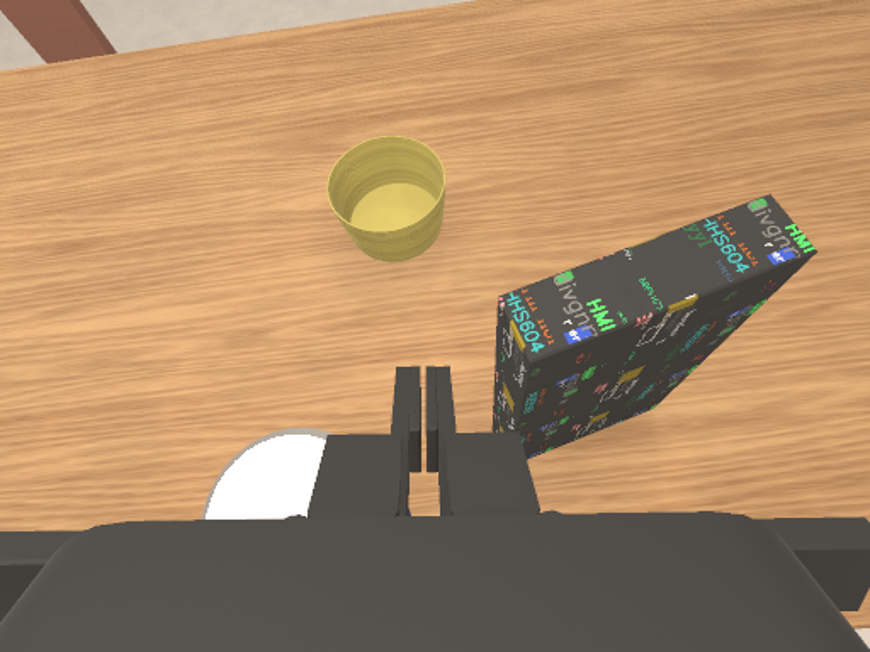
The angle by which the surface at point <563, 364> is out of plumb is 0°.
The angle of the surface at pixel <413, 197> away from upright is 90°.
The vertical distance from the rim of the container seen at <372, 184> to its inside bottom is 4.3 centimeters.
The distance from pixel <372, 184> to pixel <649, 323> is 28.5 centimeters.
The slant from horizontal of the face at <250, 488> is 0°.
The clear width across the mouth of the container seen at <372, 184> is 7.8 centimeters.
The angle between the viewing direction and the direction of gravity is 25°.
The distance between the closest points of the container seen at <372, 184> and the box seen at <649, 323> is 13.0 centimeters.
